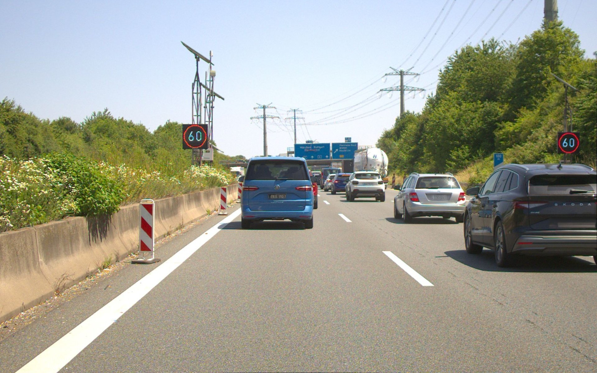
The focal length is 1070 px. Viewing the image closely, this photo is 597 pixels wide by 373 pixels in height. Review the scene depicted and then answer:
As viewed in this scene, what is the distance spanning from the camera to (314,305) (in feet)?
39.1

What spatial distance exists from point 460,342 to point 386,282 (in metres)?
5.17

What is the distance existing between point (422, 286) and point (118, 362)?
6.26 meters

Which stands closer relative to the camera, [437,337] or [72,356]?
[72,356]

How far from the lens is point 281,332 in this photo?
1005cm

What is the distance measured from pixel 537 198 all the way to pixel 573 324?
5260mm

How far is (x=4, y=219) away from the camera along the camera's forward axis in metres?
12.3

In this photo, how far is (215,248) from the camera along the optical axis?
20373 millimetres

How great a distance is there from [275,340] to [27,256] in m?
3.55

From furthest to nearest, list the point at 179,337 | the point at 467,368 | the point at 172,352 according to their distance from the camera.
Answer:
the point at 179,337 → the point at 172,352 → the point at 467,368

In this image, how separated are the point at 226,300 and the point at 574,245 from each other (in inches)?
222

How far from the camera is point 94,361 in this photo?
834 centimetres

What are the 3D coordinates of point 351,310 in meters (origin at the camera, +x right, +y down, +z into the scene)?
(0.60, 1.37, 11.48)

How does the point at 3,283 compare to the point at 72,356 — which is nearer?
the point at 72,356

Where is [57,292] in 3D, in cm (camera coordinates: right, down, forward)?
(-276, 126, 1232)

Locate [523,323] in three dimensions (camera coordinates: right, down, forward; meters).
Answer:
(2.25, 1.39, 10.57)

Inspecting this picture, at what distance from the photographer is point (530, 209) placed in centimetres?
1561

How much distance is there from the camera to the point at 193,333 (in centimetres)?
989

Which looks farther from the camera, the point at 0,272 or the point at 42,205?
the point at 42,205

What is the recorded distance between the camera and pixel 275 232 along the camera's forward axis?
25899 millimetres

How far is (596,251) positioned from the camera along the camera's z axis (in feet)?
50.5

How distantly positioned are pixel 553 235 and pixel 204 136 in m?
33.3

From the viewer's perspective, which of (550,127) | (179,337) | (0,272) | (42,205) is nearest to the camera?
(179,337)
